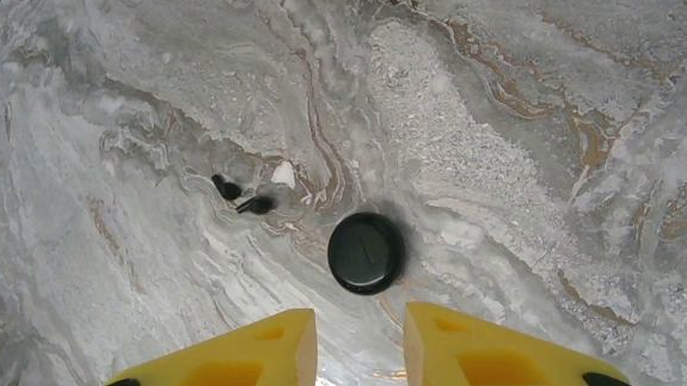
Question: If the black round disc located at x=367, y=247 were knocked directly away from the small dark earbud located at x=228, y=190, would it slide toward the right or left edge of the picture?
Answer: right

Question: Measured horizontally, which side edge of the photo is a longer distance from the small dark earbud located at x=228, y=190: left or right?
Answer: right

